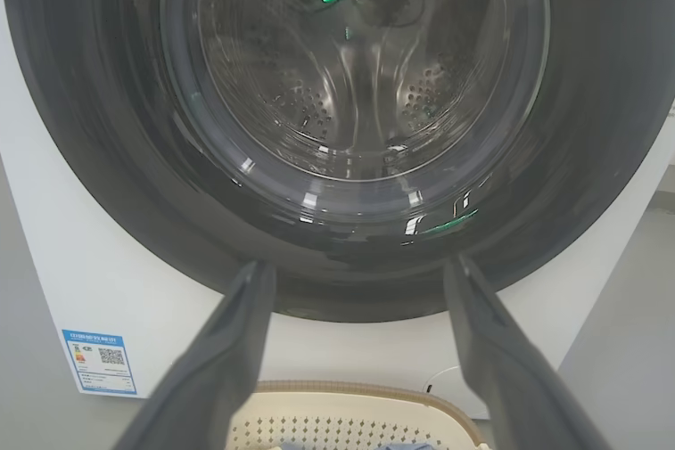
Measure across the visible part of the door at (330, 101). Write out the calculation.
True size ~ 48.0 cm
Edges: (33, 101), (673, 101)
Apparent size = 673 - 33 = 640 px
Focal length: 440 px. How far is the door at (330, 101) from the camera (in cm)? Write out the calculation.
Distance from the camera = focal length * true size / apparent size = 440 * 48.0 / 640 = 33.0 cm
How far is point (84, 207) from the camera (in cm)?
39.6
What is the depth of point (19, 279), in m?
0.716
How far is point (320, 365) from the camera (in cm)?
51.9
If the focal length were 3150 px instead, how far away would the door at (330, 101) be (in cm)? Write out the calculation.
Distance from the camera = focal length * true size / apparent size = 3150 * 48.0 / 640 = 236.2 cm
